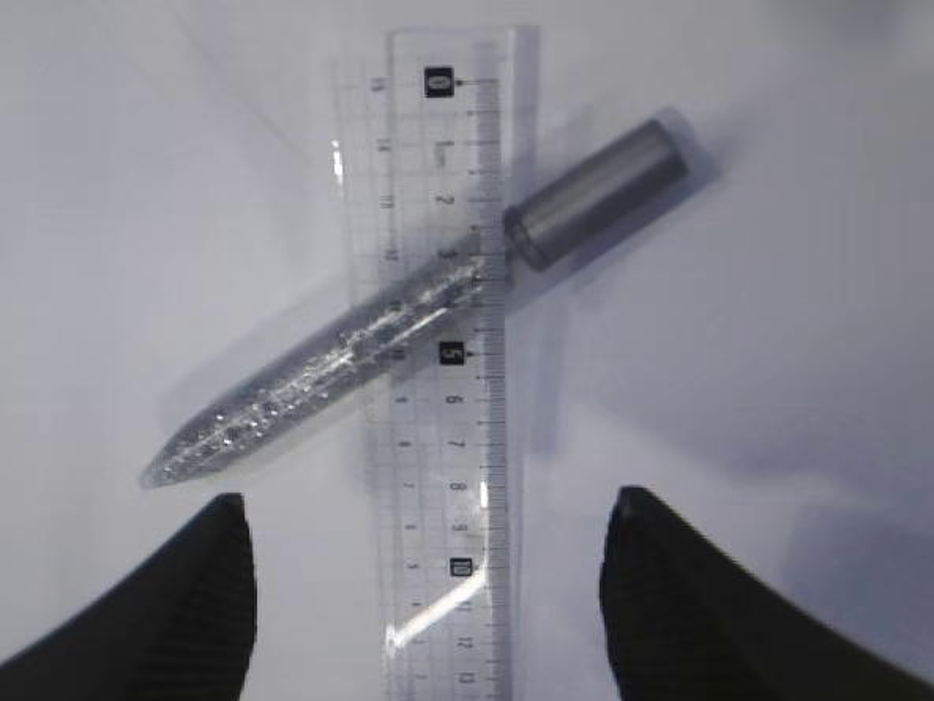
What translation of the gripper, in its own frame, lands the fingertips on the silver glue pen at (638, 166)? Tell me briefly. Shift 39mm to the right, 45mm up and 39mm forward.
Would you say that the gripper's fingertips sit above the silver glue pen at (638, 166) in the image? No.
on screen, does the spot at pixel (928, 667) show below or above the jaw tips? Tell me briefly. The spot at pixel (928, 667) appears below the jaw tips in the image.
